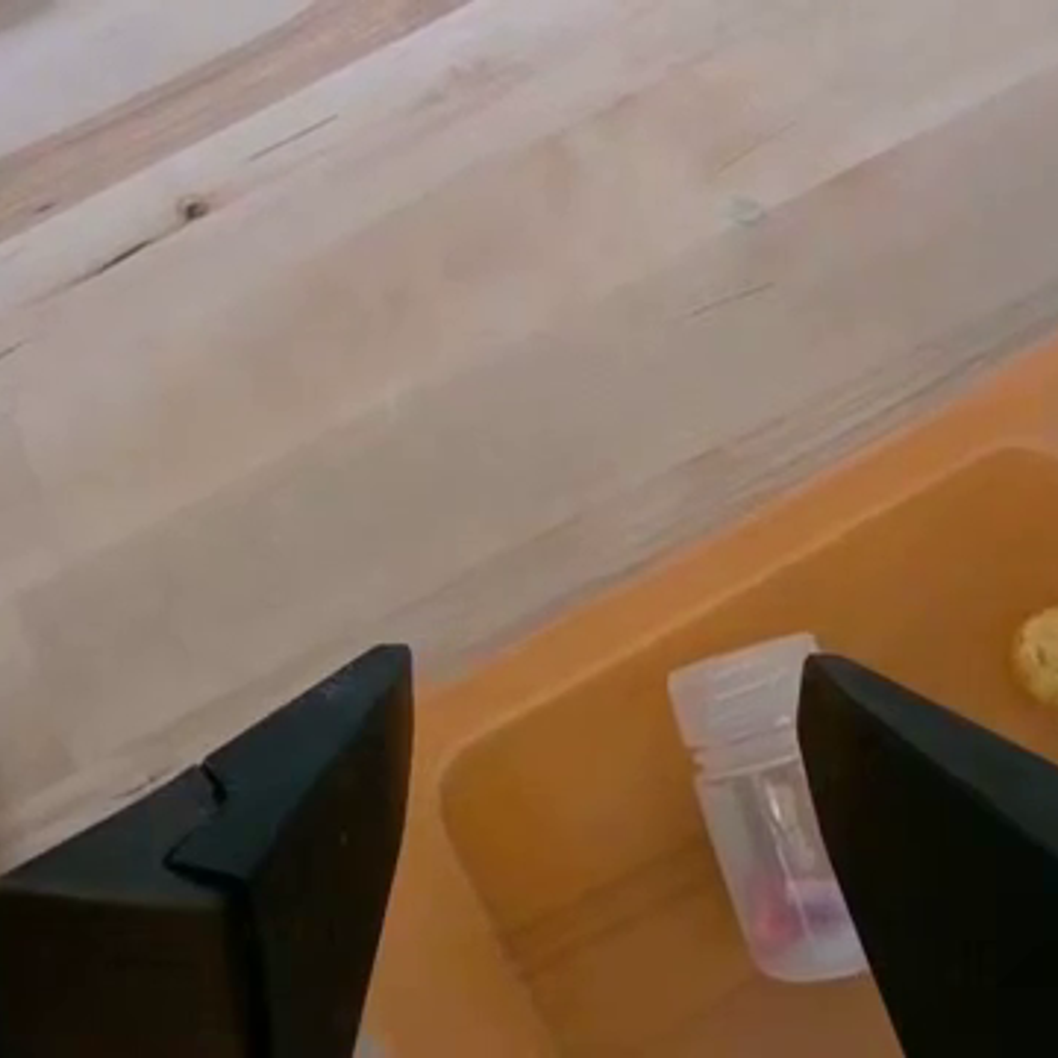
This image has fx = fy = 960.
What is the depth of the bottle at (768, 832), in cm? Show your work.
Actual size ≈ 6.3 cm
Endpoints: (740, 653), (791, 978)
Size in pixels = √((791 - 740)² + (978 - 653)²) = 329 px
Distance from the camera = focal length × actual size / size in pixels = 960 × 6.3 / 329 = 18.4 cm
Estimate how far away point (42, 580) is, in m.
0.230
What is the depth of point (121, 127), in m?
0.247
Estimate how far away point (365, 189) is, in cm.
24.0
